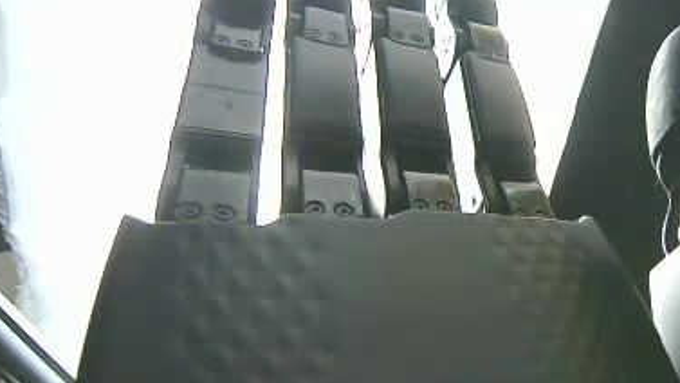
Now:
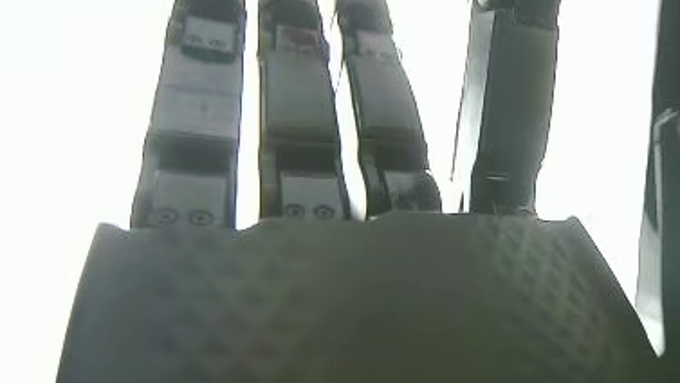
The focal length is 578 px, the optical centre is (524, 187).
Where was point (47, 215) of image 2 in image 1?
out of view
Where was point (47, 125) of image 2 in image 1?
out of view
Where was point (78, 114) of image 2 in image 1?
out of view
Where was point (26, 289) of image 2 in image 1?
out of view
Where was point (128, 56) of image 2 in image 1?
out of view
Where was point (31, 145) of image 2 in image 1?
out of view
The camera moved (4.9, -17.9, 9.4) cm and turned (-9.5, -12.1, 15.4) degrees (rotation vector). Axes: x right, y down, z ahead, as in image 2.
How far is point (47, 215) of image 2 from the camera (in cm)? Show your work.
Match in image 1: out of view, so can't triangulate
Estimated depth ≈ 30.3 cm
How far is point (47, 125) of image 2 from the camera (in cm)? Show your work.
Match in image 1: out of view, so can't triangulate
Estimated depth ≈ 29.2 cm
